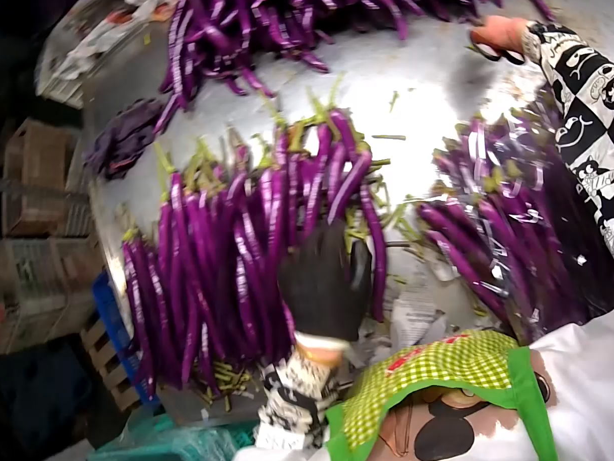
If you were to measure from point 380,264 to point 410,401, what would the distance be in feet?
0.84

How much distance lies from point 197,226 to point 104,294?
0.82 metres

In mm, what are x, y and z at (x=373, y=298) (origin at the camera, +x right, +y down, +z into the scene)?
(105, 108, 473)

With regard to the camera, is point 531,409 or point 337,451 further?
point 337,451

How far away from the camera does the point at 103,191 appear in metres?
0.67

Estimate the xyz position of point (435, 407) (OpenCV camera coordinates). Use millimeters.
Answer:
(111, 155, 220)

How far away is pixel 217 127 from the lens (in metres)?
0.59

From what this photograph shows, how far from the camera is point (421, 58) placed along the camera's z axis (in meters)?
0.48

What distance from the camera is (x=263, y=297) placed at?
46.0 centimetres

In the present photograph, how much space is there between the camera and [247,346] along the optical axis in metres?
0.47

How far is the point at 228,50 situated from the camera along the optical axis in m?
0.48

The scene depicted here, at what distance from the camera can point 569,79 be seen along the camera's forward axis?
202mm

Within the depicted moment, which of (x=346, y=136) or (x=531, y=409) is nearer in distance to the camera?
(x=531, y=409)

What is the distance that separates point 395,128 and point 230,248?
13.25 inches

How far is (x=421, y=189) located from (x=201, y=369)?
53.8 centimetres

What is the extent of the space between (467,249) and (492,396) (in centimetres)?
26.6

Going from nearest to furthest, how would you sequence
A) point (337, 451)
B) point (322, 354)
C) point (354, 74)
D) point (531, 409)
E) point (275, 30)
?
point (531, 409)
point (337, 451)
point (322, 354)
point (275, 30)
point (354, 74)

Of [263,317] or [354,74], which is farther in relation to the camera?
[354,74]

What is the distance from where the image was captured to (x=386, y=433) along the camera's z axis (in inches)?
8.42

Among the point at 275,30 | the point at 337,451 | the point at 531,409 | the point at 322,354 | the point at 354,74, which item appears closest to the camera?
the point at 531,409

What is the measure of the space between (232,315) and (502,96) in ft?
2.00

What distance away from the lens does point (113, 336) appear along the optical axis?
1101mm

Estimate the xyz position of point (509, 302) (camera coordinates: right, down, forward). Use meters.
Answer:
(0.279, 0.097, 0.353)
